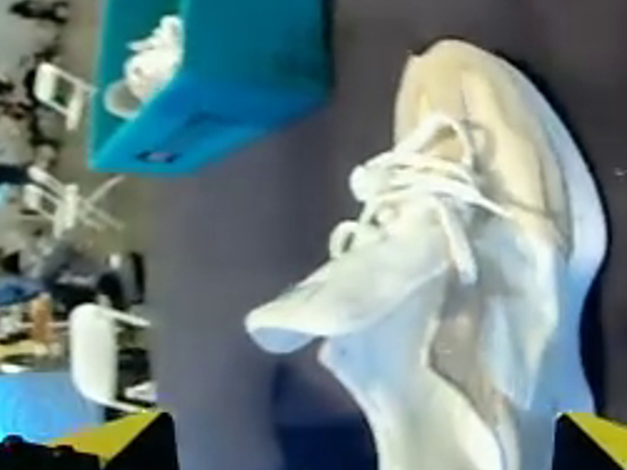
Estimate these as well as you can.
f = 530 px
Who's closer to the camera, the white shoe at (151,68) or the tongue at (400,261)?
the tongue
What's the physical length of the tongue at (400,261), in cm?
9.2 centimetres
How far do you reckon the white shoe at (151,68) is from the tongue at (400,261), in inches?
17.4 inches
